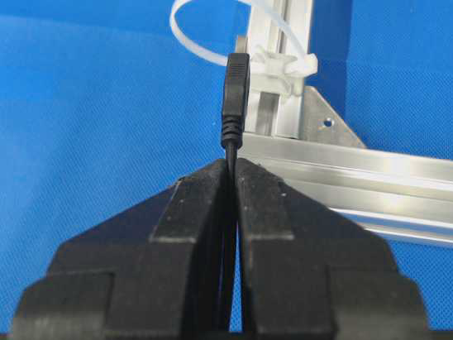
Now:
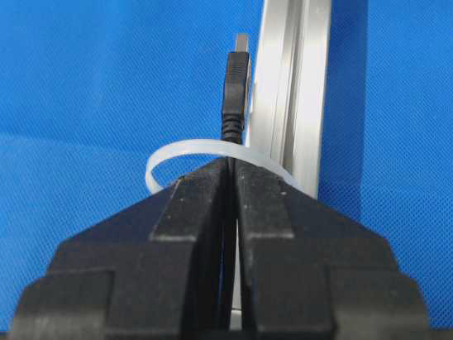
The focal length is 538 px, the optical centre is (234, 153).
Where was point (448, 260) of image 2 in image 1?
[417, 117]
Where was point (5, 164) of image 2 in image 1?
[53, 43]
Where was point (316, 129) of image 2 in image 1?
[308, 6]
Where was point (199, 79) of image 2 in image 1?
out of view
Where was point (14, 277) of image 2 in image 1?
[63, 126]
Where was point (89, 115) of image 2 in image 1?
[121, 7]
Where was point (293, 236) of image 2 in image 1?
on the gripper
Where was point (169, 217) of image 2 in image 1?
on the gripper
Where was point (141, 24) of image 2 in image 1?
out of view
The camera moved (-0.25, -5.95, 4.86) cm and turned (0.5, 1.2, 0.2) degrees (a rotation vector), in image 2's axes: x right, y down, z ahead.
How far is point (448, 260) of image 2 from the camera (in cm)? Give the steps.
Same point in image 1: (417, 117)
Lens distortion: small
Without the rotation = (417, 117) rotated by (-0.5, -1.2, -0.2) degrees = (404, 121)
Disparity in y = 121 - 260 = -139 px
Pixels from centre = 121 - 153 = -32 px
Depth = (focal length × move down - pixels from centre × move ahead) / disparity = (538 × (-5.95) - (-32) × 4.86) / (-139) = (-3201.1 - (-155.52)) / (-139) = -3045.58 / (-139) = 21.9 cm
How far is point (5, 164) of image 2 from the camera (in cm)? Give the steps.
Same point in image 1: (53, 43)
Lens distortion: small
Without the rotation = (53, 43) rotated by (-0.5, -1.2, -0.2) degrees = (40, 48)
Disparity in y = 48 - 164 = -116 px
Pixels from centre = 48 - 153 = -105 px
Depth = (focal length × move down - pixels from centre × move ahead) / disparity = (538 × (-5.95) - (-105) × 4.86) / (-116) = (-3201.1 - (-510.3)) / (-116) = -2690.8 / (-116) = 23.2 cm
